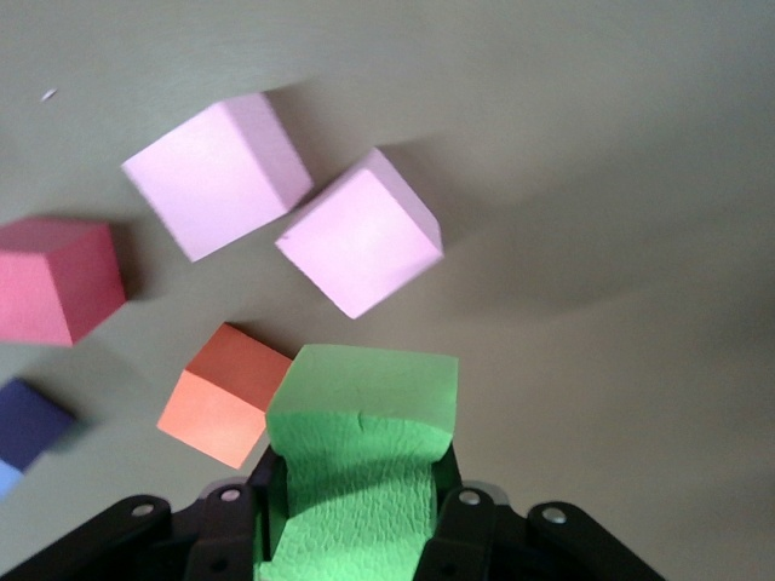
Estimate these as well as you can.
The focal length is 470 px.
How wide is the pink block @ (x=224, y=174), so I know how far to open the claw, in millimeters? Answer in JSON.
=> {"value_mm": 58}
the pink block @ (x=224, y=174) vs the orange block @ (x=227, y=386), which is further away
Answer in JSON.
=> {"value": "orange block"}
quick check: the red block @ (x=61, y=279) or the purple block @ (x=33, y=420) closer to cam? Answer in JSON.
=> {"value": "red block"}
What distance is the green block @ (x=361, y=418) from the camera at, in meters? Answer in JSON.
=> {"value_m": 0.138}
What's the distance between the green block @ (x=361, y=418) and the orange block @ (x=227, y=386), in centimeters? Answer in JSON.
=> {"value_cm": 18.6}
